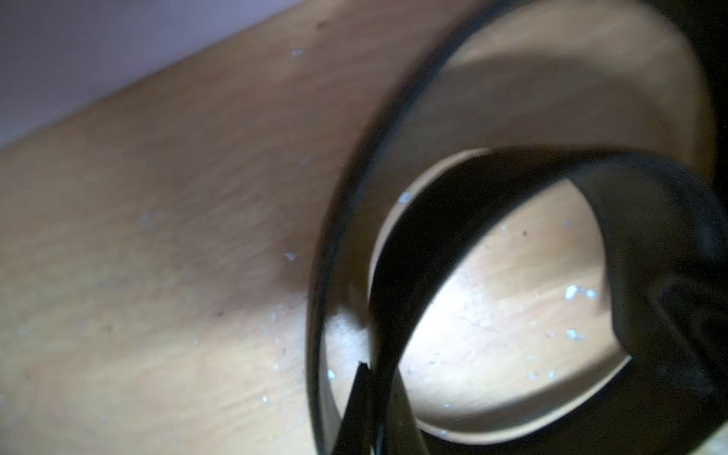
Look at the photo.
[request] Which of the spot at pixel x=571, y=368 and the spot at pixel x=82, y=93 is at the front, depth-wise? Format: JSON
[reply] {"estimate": "spot at pixel x=82, y=93"}
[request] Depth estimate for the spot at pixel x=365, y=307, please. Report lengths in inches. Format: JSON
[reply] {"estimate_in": 4.1}
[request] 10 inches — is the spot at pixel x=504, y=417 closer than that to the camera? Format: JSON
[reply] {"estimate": true}
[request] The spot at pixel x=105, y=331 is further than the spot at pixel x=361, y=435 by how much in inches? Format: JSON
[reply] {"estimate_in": 1.2}
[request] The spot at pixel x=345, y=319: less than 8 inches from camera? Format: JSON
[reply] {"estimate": true}
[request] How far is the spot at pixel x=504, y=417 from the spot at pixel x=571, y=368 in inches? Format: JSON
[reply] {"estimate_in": 1.7}
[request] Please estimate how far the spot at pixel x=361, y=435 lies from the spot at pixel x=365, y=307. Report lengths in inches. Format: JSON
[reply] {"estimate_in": 1.8}
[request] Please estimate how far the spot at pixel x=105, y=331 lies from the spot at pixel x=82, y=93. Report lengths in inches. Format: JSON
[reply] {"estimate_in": 3.0}
